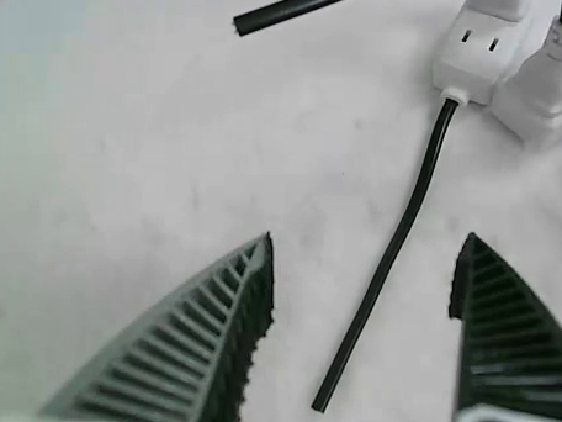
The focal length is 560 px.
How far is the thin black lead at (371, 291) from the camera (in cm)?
22.8
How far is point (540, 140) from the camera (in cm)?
22.8
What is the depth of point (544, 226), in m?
0.22
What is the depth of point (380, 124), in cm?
25.2
